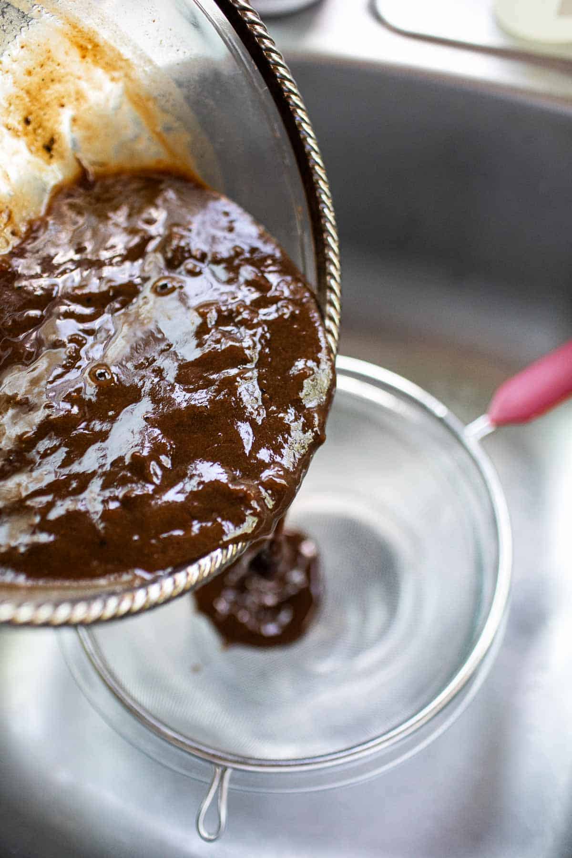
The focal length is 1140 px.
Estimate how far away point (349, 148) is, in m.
0.607
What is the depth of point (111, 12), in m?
0.432
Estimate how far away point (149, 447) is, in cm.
38.9
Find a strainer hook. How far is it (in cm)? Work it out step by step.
Position in the image: (221, 804)
Opposite edges: (207, 841), (223, 765)
Apparent size = √((223 - 207)² + (841 - 765)²) = 78 px
Real size ≈ 3.1 cm
Depth = focal length · real size / apparent size = 1140 · 3.1 / 78 = 45.3 cm
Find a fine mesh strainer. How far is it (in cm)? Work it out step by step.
Position in the image: (362, 626)
Opposite edges: (178, 770), (486, 461)
Apparent size = √((486 - 178)² + (770 - 461)²) = 436 px
Real size ≈ 20.4 cm
Depth = focal length · real size / apparent size = 1140 · 20.4 / 436 = 53.3 cm
